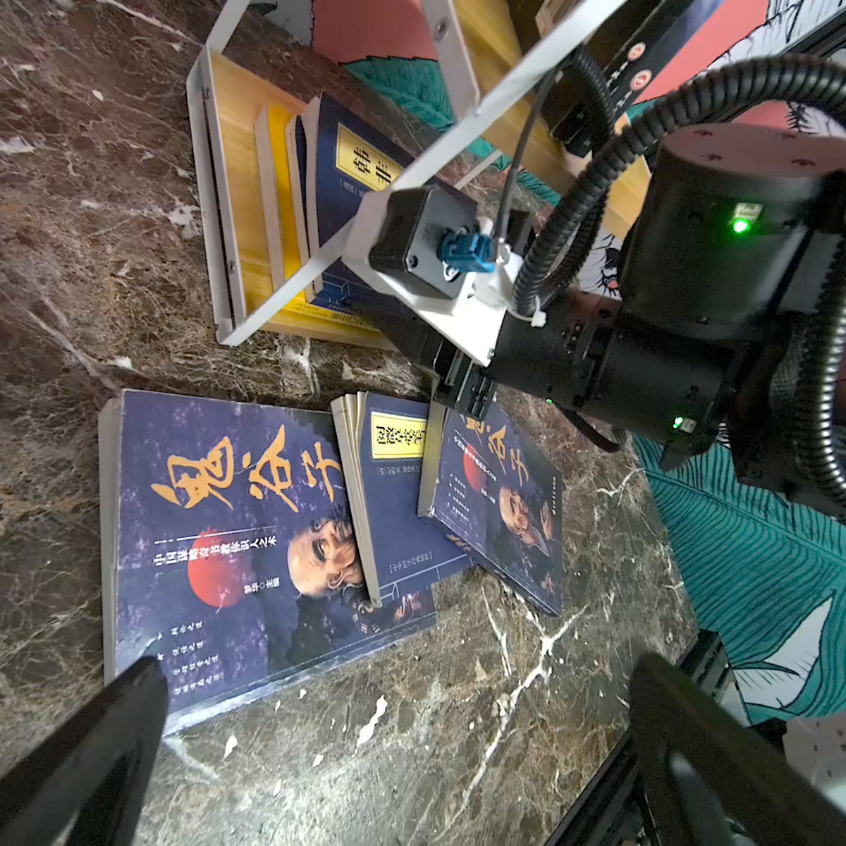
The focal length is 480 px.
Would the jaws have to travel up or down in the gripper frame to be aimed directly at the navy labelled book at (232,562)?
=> Down.
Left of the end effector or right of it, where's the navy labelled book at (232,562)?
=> Left.
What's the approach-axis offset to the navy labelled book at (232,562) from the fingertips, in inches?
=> 5.2 inches.
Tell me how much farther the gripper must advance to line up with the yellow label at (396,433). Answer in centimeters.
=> 25.1 centimeters.
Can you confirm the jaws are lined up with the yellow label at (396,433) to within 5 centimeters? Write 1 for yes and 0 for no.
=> 0
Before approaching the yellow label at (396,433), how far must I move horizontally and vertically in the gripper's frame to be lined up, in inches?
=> 0.2 inches to the right / 3.5 inches down.
